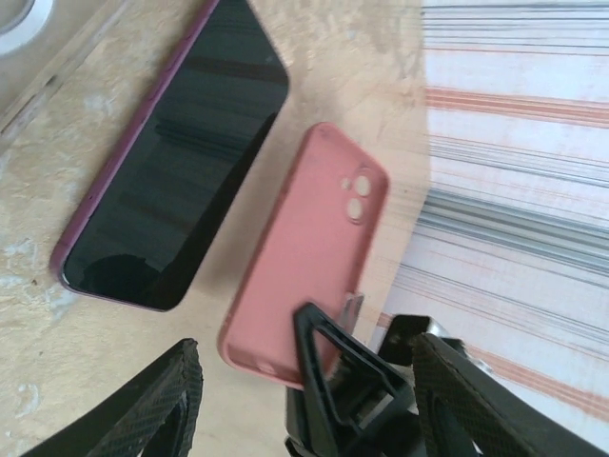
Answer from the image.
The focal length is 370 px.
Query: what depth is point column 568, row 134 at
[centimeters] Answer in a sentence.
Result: Point column 568, row 134 has a depth from the camera of 47.8 centimeters.
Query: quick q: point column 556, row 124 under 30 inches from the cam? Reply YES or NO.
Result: YES
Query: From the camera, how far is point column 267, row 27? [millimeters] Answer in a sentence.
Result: Point column 267, row 27 appears at a camera distance of 202 millimeters.
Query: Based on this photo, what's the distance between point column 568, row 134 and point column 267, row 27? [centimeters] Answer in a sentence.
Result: Point column 568, row 134 and point column 267, row 27 sit about 46.0 centimeters from each other.
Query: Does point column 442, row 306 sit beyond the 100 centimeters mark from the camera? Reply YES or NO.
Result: NO
